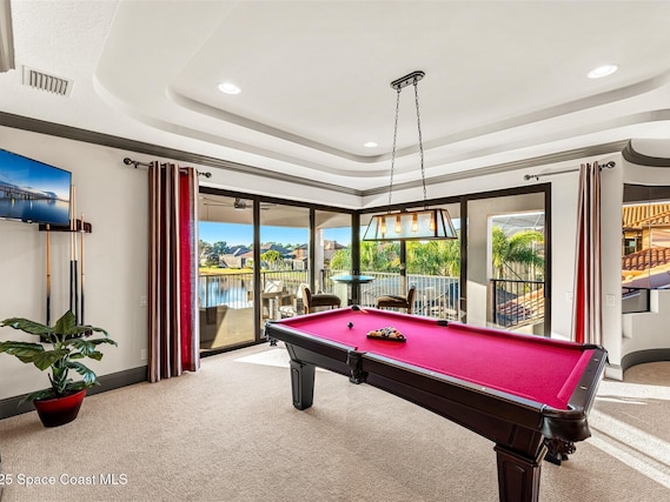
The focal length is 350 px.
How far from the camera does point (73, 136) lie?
11.4 ft

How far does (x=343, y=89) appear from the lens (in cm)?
295

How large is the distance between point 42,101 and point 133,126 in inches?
27.1

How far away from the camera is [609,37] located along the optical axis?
84.4 inches

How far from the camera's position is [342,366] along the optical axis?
2.64 m

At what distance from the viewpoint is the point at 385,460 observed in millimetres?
2446

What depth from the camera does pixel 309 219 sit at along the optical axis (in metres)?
6.19

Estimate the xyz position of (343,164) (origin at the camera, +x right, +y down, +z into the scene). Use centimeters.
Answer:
(13, -125, 501)

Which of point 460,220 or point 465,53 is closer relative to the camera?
point 465,53

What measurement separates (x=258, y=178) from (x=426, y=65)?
3164mm

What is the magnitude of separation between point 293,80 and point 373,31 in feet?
2.85

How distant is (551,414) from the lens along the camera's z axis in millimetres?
1440

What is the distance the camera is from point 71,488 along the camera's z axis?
224 cm

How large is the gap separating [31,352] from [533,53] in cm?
432

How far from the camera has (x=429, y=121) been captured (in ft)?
11.9

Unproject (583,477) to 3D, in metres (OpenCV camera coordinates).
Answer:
(1.63, 1.49, 2.22)

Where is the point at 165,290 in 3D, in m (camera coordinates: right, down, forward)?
(-1.91, 0.45, 4.00)

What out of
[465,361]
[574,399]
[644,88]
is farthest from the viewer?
[644,88]

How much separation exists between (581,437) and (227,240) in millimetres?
4606

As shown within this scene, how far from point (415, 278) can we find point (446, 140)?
274 cm

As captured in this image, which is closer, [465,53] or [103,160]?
[465,53]

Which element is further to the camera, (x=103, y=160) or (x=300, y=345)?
(x=103, y=160)

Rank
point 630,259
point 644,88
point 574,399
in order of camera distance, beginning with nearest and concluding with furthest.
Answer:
point 574,399 → point 644,88 → point 630,259
